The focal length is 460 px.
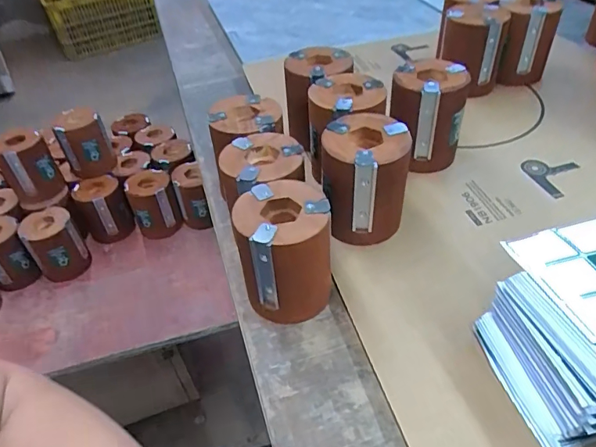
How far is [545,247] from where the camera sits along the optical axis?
14.27 inches

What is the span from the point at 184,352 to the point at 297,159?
73.0cm

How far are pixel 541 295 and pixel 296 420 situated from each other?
201 mm

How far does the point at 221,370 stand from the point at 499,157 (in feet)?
2.54

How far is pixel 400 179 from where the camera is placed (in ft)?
1.40

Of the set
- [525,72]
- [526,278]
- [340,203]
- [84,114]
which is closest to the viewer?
[526,278]

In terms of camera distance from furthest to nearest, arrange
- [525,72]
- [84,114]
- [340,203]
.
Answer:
[84,114] > [525,72] > [340,203]

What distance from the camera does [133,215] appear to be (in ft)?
2.80

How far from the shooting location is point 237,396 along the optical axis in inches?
42.34

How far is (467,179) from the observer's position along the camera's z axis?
20.64 inches

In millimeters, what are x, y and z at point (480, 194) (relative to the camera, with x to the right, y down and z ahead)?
(198, -31, 504)

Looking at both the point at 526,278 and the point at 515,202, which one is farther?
the point at 515,202

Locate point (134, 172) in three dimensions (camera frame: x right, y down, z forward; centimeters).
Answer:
(-30.0, -9.4, 85.5)

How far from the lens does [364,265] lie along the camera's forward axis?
1.471ft

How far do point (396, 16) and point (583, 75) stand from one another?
15.39 inches

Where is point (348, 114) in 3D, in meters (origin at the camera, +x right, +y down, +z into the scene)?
(0.050, -0.107, 0.457)

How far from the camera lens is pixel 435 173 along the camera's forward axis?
0.54 meters

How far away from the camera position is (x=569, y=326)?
312 millimetres

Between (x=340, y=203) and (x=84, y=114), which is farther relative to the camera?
(x=84, y=114)

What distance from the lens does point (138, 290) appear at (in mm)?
758

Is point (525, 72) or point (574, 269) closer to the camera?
point (574, 269)

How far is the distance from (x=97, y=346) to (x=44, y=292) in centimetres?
16.7

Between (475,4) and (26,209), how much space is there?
776 mm
